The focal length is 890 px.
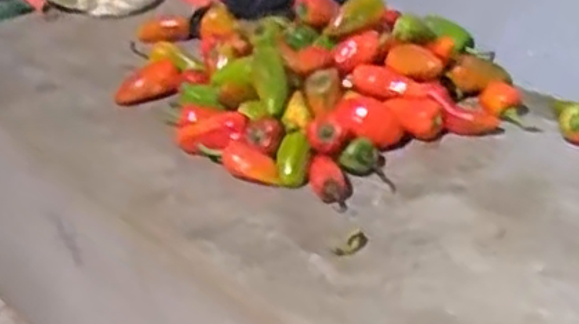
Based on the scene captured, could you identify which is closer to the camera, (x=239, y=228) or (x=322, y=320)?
(x=322, y=320)

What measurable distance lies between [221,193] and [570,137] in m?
0.364

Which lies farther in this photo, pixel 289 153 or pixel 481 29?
pixel 481 29

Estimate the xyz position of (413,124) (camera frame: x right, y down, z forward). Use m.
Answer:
(0.133, -0.040, 0.950)

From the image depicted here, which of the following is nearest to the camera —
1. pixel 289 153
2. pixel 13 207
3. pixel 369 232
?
pixel 369 232

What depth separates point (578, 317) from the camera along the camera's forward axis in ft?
2.383

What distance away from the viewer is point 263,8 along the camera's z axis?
112.3 cm

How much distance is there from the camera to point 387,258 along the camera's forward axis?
798 mm

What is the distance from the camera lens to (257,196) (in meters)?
0.897

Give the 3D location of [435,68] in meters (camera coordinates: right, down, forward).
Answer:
(0.159, -0.102, 0.965)

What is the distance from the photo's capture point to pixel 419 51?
3.199ft

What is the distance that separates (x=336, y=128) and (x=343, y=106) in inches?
2.12

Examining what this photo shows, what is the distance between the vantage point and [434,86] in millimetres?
966

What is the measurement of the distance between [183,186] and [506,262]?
33.5 centimetres

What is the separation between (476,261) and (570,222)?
104 mm

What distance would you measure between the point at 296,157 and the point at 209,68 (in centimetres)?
21.1

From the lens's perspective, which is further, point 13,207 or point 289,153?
point 13,207

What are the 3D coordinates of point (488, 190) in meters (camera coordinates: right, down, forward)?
(0.197, 0.029, 0.876)

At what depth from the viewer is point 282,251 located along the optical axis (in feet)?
2.795

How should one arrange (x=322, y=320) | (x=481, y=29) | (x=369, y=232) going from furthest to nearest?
(x=481, y=29) → (x=369, y=232) → (x=322, y=320)

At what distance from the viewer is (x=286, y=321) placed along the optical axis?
2.605 ft

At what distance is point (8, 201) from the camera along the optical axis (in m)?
1.274

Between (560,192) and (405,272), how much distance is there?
19.2 cm
